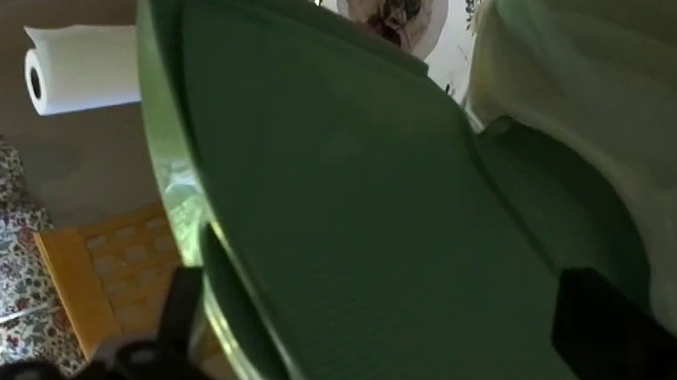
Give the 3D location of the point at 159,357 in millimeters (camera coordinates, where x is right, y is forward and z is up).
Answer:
(-31, 111, -29)

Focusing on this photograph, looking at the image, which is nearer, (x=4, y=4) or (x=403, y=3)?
(x=403, y=3)

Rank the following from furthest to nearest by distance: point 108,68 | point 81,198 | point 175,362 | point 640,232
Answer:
point 81,198 → point 108,68 → point 640,232 → point 175,362

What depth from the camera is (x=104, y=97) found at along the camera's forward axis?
78.4 cm

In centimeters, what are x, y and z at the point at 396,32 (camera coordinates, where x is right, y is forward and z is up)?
(5.8, 70.2, 16.4)

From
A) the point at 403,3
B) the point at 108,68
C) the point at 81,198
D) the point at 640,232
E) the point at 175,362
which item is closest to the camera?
the point at 175,362

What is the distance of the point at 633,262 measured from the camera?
11.69 inches

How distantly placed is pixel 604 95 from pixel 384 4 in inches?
17.18

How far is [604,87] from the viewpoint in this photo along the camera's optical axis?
30.6cm

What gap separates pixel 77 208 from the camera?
1.721 m

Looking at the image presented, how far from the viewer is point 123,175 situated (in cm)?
184.7

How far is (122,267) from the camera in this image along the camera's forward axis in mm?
1323

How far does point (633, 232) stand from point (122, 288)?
3.830ft

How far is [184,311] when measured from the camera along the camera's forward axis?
13.0 centimetres

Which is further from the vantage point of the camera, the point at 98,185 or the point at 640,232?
the point at 98,185

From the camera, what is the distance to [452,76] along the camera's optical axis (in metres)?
0.627

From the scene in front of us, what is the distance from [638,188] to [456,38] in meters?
0.363

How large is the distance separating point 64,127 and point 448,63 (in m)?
1.524

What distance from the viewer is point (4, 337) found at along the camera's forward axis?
1.421m

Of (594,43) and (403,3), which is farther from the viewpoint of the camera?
(403,3)

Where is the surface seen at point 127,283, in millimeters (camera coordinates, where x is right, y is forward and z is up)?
(-435, 1310, -194)

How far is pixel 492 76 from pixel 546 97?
1.14 inches

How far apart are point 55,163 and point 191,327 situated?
71.81 inches
